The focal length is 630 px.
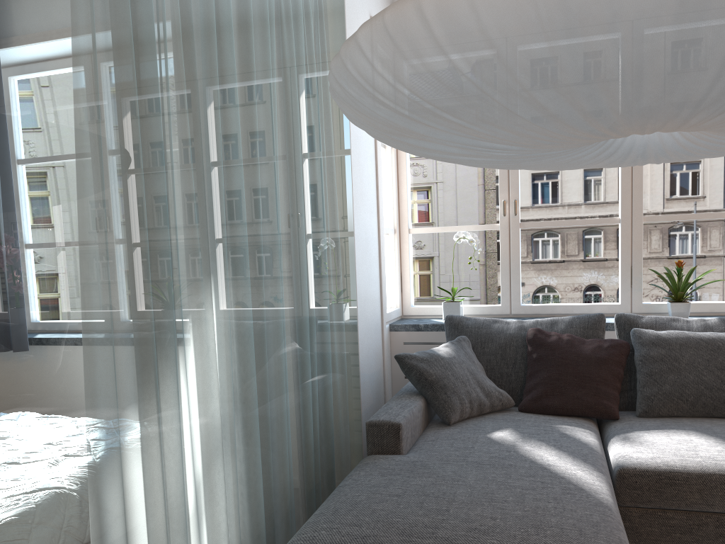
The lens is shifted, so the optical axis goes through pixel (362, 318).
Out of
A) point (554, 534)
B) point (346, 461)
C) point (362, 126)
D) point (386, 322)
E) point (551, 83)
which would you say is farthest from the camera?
point (386, 322)

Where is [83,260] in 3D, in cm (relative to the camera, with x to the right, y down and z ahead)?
(-59, -12, 132)

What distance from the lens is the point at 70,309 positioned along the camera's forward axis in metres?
1.28

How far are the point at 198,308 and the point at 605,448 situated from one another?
1889mm

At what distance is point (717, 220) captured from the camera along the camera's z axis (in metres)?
49.6

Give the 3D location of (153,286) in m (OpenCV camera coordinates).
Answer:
(-0.52, -0.08, 1.55)

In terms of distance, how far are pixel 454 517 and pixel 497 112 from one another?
1.20m

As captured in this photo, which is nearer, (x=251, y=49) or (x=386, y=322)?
(x=251, y=49)

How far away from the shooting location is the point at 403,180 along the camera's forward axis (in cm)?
397

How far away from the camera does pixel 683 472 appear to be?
2.28m

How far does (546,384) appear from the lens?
3006 mm

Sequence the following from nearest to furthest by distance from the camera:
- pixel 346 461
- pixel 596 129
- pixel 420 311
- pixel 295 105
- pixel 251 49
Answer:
pixel 596 129
pixel 251 49
pixel 295 105
pixel 346 461
pixel 420 311

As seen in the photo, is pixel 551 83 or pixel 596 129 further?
pixel 596 129

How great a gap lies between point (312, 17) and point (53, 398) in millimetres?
2002

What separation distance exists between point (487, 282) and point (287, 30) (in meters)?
58.4

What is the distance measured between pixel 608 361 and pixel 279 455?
1665 millimetres

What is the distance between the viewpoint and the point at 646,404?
286 cm

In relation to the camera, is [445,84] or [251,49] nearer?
[445,84]

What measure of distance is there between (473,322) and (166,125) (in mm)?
2132

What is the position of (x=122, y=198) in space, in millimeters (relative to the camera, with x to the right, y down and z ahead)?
(-552, -277, 1443)

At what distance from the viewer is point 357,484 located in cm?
218

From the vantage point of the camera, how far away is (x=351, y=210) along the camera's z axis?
10.1ft

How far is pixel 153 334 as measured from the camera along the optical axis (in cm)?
155
